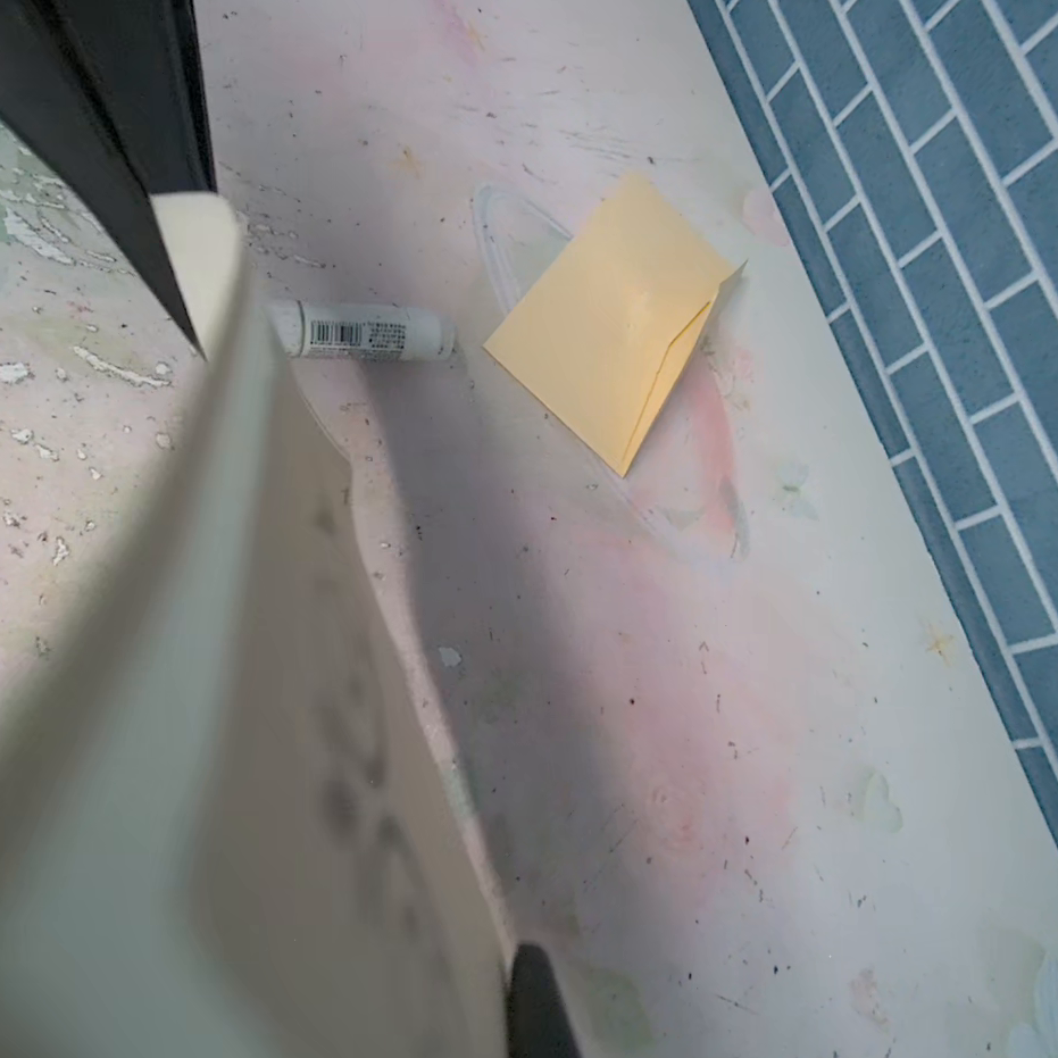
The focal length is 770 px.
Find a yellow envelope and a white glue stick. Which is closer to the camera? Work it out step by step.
Yellow envelope: pixel (594, 342), depth: about 49.0 cm
White glue stick: pixel (322, 328), depth: about 37.7 cm
Compare the depths: 37.7 < 49.0
Answer: white glue stick
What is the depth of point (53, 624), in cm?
30.4
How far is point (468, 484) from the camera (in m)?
0.413
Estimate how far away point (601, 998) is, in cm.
35.5
